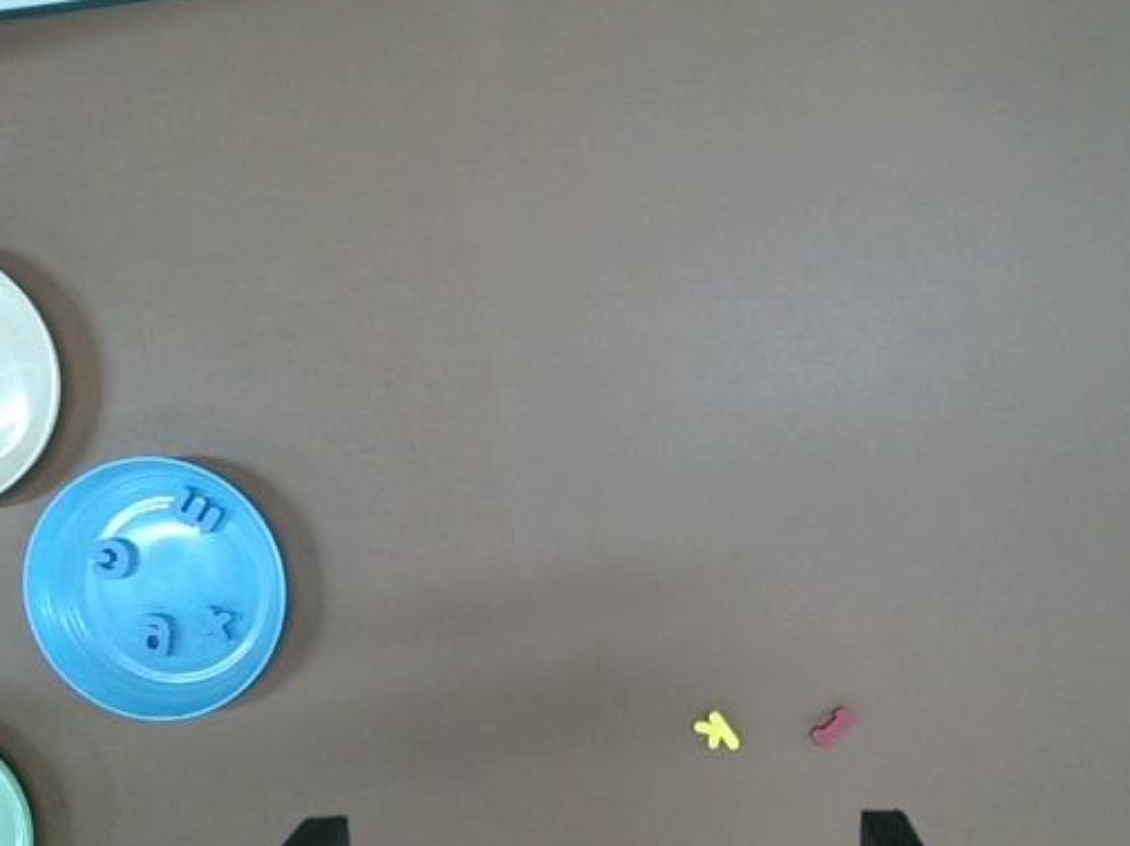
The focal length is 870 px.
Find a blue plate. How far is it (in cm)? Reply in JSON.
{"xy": [153, 578], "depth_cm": 65.5}
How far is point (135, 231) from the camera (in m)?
0.64
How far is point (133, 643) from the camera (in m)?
0.66
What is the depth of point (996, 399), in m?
0.64
